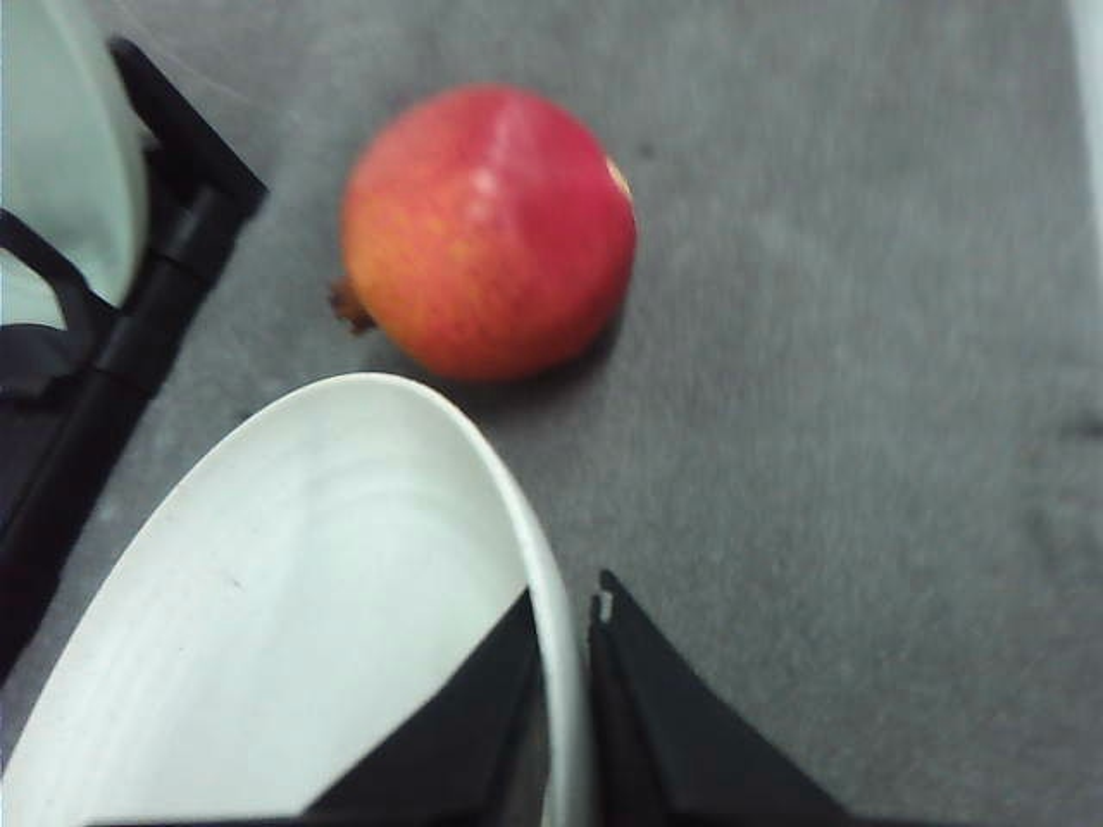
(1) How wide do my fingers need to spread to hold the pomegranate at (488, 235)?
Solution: approximately 3.1 in
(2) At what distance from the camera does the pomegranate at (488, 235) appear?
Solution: approximately 7.4 in
